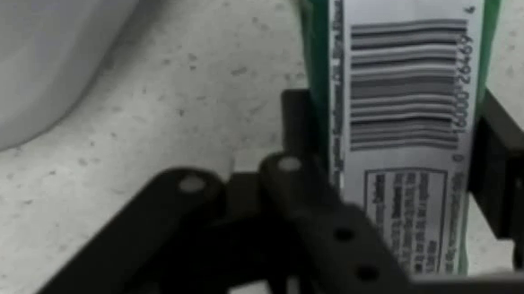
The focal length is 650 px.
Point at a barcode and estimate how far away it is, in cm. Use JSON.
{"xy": [410, 56], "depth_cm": 13.8}
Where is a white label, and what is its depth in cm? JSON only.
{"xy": [406, 14], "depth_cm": 13.4}
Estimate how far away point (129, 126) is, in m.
0.207
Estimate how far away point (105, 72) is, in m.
0.198
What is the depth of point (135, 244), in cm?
10.3
